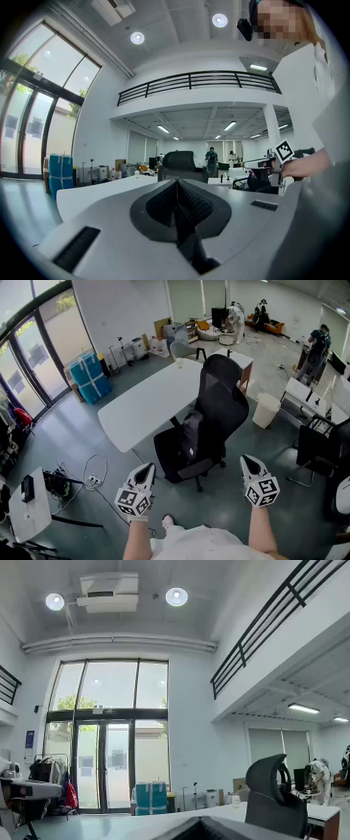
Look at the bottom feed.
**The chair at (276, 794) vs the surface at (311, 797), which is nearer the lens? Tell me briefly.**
the chair at (276, 794)

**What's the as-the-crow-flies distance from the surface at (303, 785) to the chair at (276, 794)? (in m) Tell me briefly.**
Estimated: 4.76 m.

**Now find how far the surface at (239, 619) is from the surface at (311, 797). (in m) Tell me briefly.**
roughly 4.90 m

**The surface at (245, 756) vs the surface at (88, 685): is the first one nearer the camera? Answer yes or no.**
yes

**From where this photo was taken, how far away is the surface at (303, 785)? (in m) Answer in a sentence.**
The surface at (303, 785) sits about 2.70 m away.

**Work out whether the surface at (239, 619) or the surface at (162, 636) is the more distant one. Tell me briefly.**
the surface at (162, 636)

